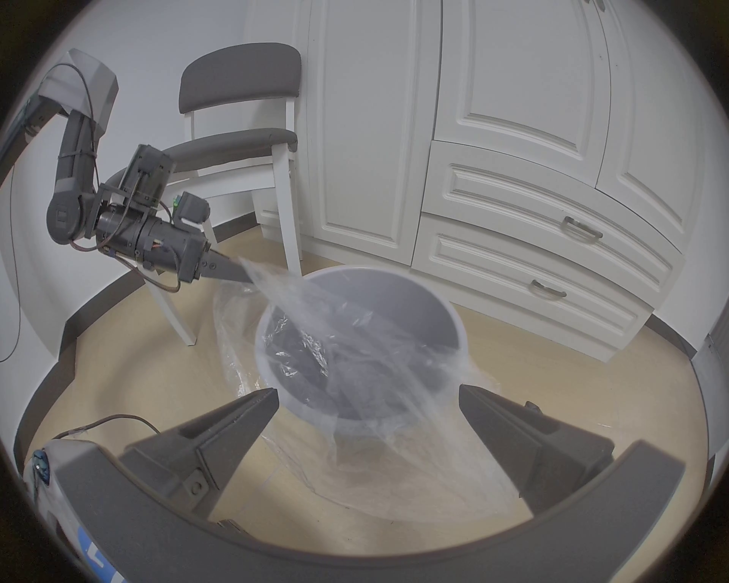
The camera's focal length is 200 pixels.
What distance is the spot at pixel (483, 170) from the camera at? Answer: 14.1 inches.
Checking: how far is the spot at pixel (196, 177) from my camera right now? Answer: 9.0 inches.
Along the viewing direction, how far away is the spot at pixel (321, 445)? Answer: 11.5 inches.
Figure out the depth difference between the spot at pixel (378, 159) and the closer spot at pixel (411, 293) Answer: 7.5 inches.
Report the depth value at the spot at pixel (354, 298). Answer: 12.3 inches.
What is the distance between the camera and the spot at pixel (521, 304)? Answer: 18.6 inches.
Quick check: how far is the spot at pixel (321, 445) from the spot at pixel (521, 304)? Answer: 23.7 inches.
